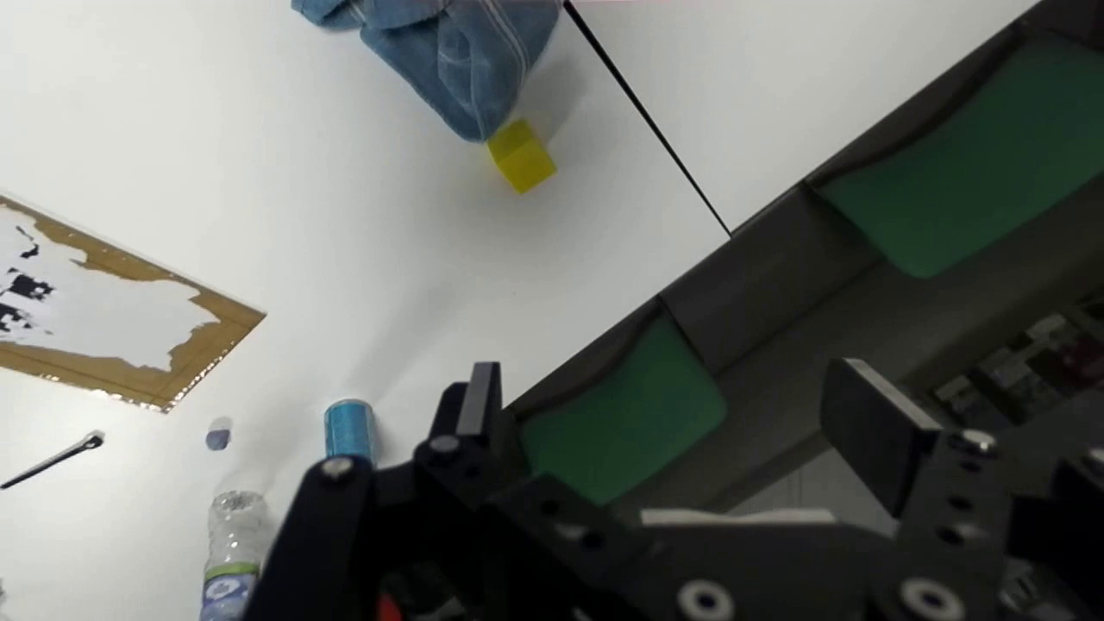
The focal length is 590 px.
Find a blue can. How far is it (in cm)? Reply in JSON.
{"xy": [348, 429], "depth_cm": 80.9}
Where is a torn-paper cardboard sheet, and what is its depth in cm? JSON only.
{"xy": [103, 302], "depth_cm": 62.5}
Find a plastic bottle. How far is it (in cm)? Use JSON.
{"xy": [231, 551], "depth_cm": 84.5}
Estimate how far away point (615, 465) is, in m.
1.26
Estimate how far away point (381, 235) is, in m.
0.68
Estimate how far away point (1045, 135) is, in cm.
103.9
